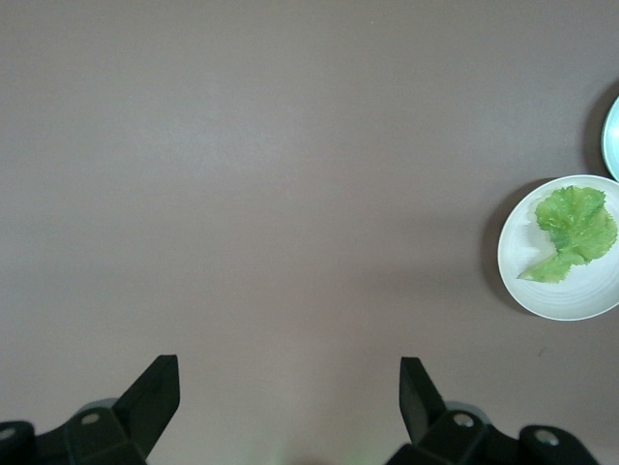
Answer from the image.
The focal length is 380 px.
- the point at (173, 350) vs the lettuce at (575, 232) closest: The lettuce at (575, 232).
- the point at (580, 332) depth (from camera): 610 mm.
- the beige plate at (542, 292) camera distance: 592 mm.
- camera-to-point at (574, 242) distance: 568 mm.
